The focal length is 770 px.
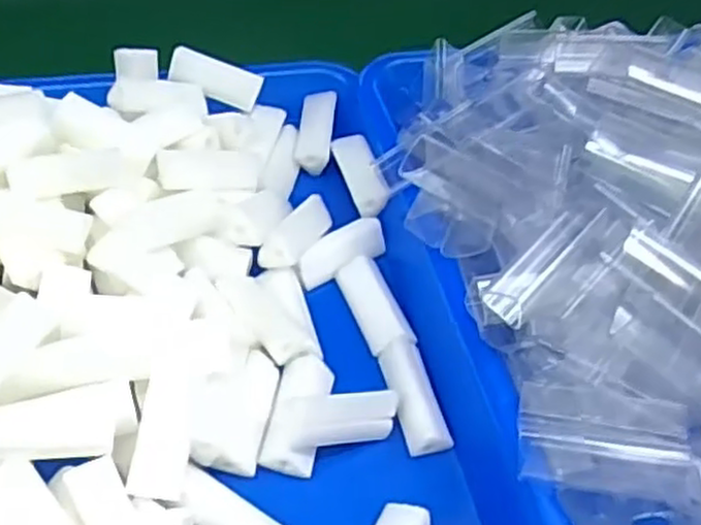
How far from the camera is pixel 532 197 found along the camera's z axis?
1.096ft

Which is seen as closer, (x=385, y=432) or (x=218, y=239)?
(x=385, y=432)

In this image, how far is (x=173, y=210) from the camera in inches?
13.06

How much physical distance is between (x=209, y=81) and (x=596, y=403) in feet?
0.785

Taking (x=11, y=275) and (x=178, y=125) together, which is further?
(x=178, y=125)

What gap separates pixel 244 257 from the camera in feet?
1.124

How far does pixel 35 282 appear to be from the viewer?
292mm

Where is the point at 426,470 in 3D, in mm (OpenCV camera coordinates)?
(30, 82, 303)

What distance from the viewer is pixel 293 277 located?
0.344m

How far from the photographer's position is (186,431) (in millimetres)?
266

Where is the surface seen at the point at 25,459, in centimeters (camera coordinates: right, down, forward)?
(-10.6, 6.4, 25.0)

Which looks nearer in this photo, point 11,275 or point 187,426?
point 187,426

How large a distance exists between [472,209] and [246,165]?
11.0 cm

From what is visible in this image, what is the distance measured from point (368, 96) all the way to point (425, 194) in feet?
0.292

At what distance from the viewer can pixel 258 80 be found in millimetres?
396

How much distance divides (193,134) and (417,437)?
173 millimetres

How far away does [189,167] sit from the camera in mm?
348

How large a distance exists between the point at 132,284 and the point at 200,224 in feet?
0.146

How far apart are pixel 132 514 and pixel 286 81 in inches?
9.30

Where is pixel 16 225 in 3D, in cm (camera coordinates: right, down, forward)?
(-13.5, -1.5, 30.6)

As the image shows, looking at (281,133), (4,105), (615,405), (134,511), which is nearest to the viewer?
(134,511)

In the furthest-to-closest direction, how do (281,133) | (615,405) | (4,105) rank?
(281,133) > (4,105) > (615,405)

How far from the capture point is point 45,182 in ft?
1.034
